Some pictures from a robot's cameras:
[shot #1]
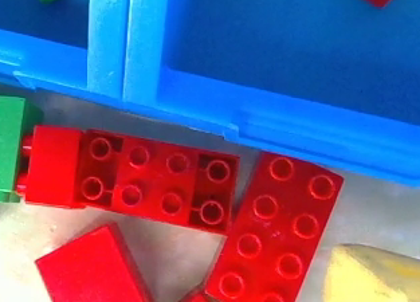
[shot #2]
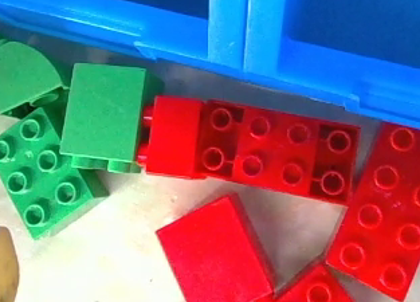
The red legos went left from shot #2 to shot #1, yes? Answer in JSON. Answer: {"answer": "yes"}
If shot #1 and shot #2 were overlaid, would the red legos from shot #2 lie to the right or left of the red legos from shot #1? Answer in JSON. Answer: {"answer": "right"}
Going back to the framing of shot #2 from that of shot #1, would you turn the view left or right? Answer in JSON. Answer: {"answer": "left"}
